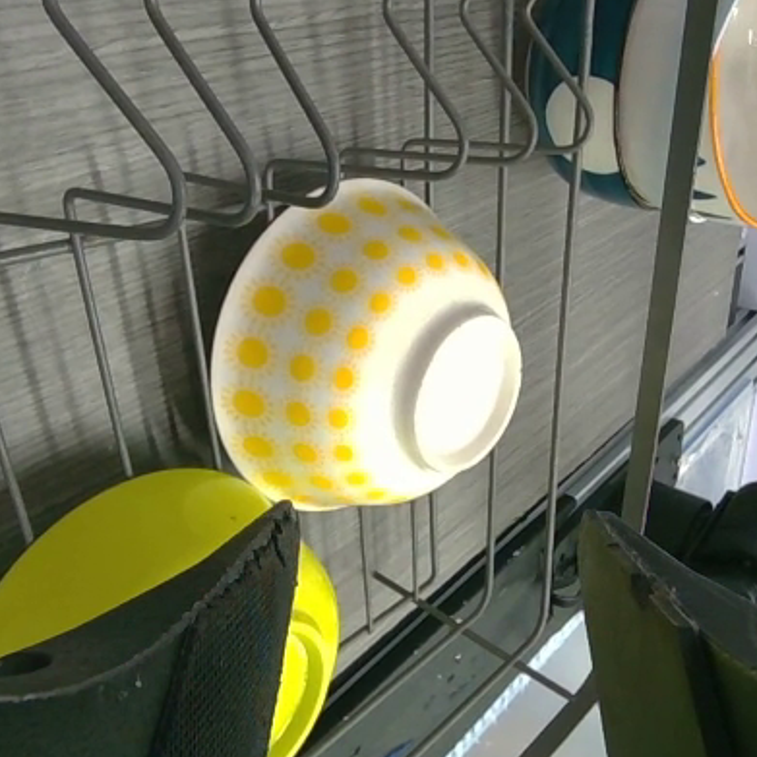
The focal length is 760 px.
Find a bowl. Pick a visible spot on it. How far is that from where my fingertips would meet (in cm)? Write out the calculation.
Where the fingertips would meet: at (445, 515), depth ≈ 14.9 cm
Bowl: at (368, 351), depth ≈ 22.2 cm
Ahead = object depth - fingertip depth = 22.2 - 14.9 = 7.3 cm
Right of the fingertips ≈ -2.4 cm
Down from the fingertips ≈ -3.9 cm
Straight-line distance = sqrt(ahead^2 + right^2 + down^2) = sqrt(7.3^2 + (-2.4)^2 + (-3.9)^2) = 8.6 cm
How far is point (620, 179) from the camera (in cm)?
32.6
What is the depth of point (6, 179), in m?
0.192
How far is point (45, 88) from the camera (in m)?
0.193
